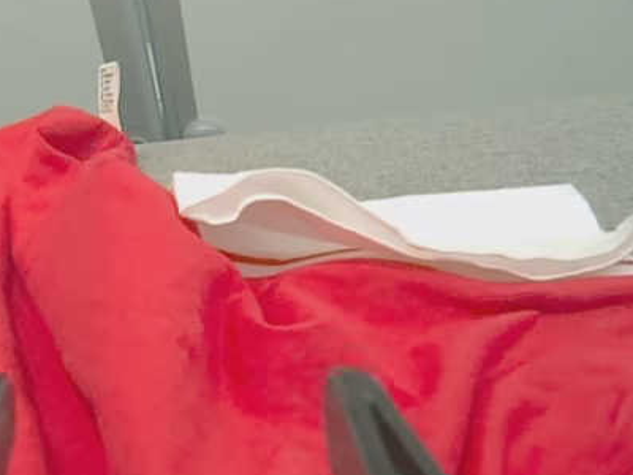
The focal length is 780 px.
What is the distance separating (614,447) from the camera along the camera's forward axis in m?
0.190

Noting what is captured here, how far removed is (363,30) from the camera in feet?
2.114

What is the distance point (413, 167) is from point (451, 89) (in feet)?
1.171

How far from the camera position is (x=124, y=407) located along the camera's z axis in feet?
0.597

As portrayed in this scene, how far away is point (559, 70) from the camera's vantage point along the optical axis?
65.1 centimetres

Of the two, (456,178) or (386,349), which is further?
(456,178)

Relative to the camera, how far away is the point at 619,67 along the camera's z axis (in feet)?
2.115

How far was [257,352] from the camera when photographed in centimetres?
22.2

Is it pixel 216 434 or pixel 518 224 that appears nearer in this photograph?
pixel 216 434

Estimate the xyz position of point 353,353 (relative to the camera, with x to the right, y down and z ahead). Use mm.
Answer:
(10, 32, 220)

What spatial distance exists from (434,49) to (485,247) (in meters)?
0.412

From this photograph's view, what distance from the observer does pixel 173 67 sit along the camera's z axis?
25.72 inches

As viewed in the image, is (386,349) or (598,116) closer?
(386,349)

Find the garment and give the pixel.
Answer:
(203,396)

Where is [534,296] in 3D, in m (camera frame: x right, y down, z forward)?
(0.058, 0.017, 0.232)

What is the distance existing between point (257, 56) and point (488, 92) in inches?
7.18

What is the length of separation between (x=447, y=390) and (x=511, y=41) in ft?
1.578

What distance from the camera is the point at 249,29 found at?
0.647 metres
